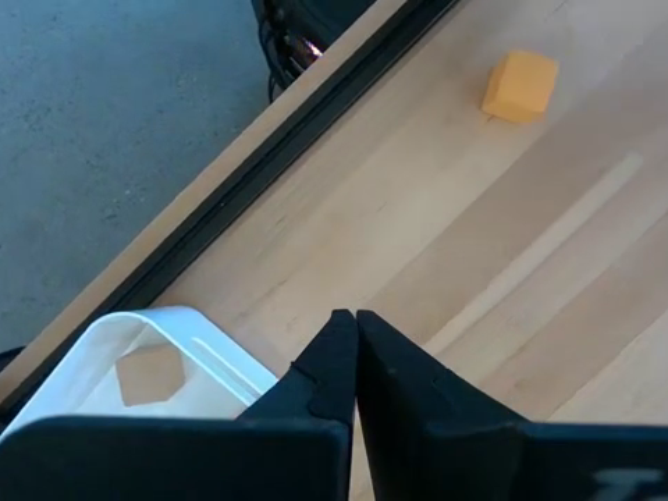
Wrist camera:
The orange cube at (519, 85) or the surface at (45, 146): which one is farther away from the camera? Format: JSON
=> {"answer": "surface at (45, 146)"}
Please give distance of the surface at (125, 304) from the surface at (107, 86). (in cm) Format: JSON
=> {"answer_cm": 103.3}
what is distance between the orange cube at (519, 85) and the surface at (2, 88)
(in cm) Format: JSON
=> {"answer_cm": 130.5}
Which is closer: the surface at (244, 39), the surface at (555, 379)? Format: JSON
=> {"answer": "surface at (555, 379)"}
